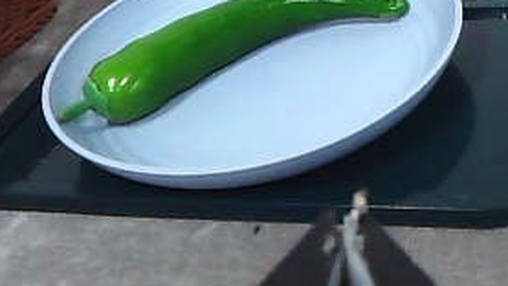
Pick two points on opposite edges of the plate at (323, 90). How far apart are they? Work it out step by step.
Real span ≈ 19.1 cm
Edge pixels: (44, 118), (460, 14)
Apparent span = sqrt((460 - 44)^2 + (118 - 14)^2) = 429 px
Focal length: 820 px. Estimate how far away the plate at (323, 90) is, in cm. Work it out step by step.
Distance = focal length * real span / apparent span = 820 * 19.1 / 429 = 36.5 cm
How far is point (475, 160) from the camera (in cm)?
32.8
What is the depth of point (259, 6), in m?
0.42
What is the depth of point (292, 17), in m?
0.43
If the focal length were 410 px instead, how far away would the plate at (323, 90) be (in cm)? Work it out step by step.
Distance = focal length * real span / apparent span = 410 * 19.1 / 429 = 18.3 cm
